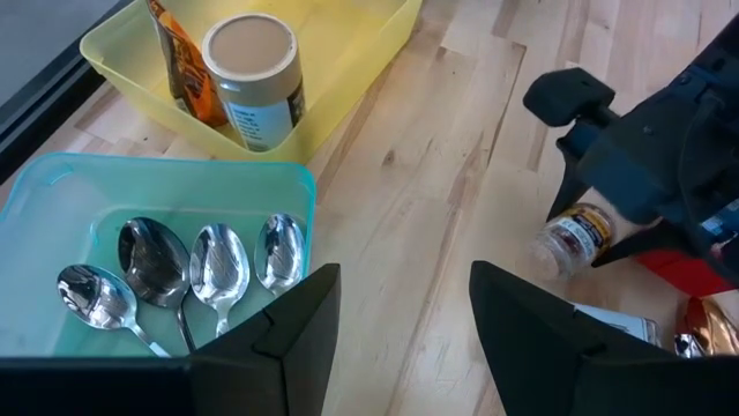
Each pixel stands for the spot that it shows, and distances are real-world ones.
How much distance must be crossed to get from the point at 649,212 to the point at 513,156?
0.167m

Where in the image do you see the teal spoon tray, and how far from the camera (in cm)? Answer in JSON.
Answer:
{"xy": [46, 208], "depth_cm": 25.2}

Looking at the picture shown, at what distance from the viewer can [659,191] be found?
0.175m

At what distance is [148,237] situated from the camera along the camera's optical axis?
258 millimetres

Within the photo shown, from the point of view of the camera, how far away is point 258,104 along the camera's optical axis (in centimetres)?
23.7

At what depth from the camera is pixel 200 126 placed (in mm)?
263

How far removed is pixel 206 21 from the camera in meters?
0.387

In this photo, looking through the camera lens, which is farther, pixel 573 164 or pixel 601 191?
pixel 573 164

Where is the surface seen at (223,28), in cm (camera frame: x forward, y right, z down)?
(23.3, -9.4, -11.5)

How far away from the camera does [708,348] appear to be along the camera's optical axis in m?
0.268

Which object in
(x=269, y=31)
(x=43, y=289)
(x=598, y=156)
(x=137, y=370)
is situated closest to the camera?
(x=137, y=370)

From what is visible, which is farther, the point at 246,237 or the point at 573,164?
the point at 246,237

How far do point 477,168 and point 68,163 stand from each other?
0.309 metres

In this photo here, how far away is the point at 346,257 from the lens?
29.4cm

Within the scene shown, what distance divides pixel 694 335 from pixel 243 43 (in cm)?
37.5

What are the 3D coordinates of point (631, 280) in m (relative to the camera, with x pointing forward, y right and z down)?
(0.299, 0.209, 0.055)

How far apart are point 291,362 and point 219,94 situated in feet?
0.721

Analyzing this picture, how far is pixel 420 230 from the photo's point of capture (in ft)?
1.006
